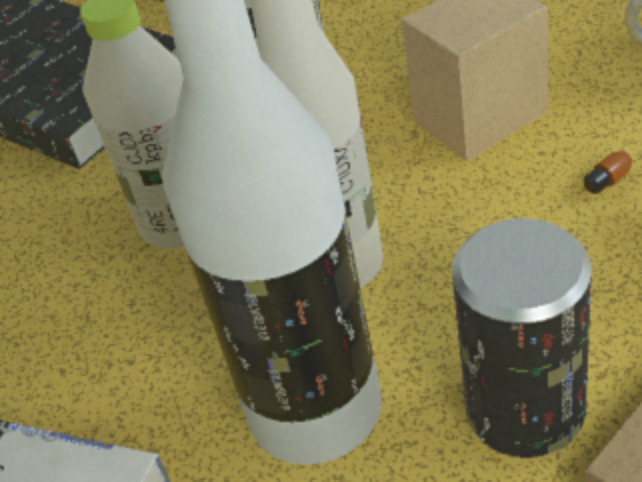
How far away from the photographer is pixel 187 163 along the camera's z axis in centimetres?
45.1

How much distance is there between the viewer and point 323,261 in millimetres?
485

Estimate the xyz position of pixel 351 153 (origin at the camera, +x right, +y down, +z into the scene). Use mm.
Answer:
(17, -49, 595)

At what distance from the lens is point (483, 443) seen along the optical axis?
57.0cm

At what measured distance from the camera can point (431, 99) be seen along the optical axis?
72.6 centimetres

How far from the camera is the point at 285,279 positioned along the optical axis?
0.48 m

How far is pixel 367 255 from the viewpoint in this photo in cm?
65.2

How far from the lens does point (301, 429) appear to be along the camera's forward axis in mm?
560

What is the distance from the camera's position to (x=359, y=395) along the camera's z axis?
56.3cm

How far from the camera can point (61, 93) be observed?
804 mm
